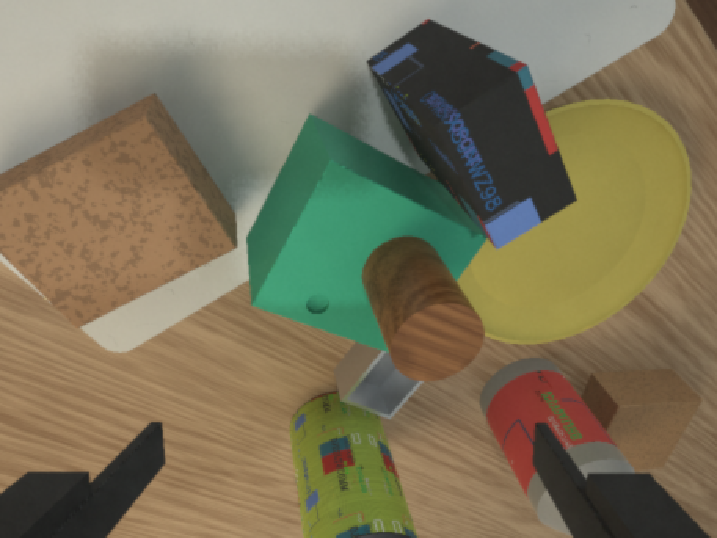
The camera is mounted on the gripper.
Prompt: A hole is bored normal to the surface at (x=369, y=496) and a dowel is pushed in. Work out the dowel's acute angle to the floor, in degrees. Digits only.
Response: 0

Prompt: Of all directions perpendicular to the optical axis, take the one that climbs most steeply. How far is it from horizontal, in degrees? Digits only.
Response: 32

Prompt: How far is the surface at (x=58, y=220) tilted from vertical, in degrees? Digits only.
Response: 90

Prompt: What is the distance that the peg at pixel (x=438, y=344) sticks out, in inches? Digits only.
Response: 2

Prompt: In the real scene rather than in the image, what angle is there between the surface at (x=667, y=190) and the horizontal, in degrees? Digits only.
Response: 27

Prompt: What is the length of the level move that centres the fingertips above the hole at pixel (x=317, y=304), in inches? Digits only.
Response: 1

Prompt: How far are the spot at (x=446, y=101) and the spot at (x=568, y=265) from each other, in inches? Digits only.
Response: 8

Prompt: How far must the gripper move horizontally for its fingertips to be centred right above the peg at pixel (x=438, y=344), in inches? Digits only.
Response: 2

